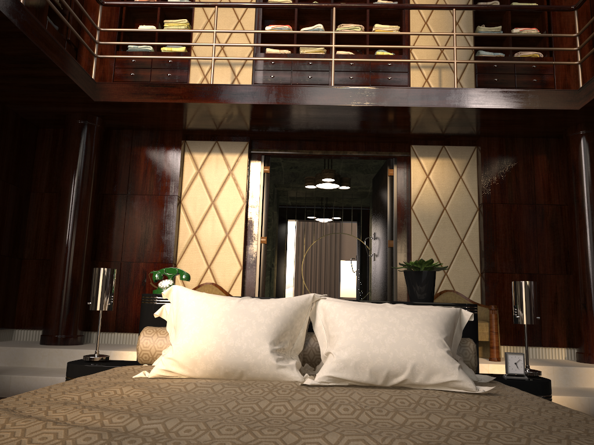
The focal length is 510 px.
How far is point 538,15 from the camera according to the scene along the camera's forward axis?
203 inches

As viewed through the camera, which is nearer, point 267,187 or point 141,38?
point 267,187

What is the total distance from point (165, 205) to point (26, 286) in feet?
4.57

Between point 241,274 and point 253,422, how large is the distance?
3558mm

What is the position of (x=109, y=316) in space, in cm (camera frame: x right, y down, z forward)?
(-162, 81, 445)

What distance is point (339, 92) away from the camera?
4050 millimetres

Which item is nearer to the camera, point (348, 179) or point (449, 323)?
point (449, 323)

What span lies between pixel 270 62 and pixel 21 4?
2.37 meters

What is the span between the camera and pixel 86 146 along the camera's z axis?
435cm

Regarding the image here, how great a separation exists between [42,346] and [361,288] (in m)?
3.72

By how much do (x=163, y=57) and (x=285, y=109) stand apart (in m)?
1.08

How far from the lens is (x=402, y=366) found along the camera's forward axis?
151 centimetres

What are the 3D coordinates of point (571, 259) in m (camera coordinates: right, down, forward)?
(2.35, 0.32, 4.41)

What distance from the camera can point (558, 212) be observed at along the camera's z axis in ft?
14.7

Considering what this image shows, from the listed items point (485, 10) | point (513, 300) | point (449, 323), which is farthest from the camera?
point (485, 10)

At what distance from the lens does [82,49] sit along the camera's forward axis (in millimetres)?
5048

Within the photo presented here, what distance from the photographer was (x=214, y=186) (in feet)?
15.5

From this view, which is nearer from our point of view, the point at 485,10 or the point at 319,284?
the point at 485,10

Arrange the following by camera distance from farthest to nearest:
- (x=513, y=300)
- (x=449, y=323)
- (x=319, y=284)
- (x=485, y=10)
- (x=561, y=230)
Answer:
(x=319, y=284)
(x=561, y=230)
(x=485, y=10)
(x=513, y=300)
(x=449, y=323)

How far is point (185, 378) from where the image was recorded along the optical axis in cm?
160

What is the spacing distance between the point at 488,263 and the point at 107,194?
11.2ft

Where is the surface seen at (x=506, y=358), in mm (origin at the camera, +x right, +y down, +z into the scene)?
(830, 543, 2043)

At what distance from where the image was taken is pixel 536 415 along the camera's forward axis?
1.20 m
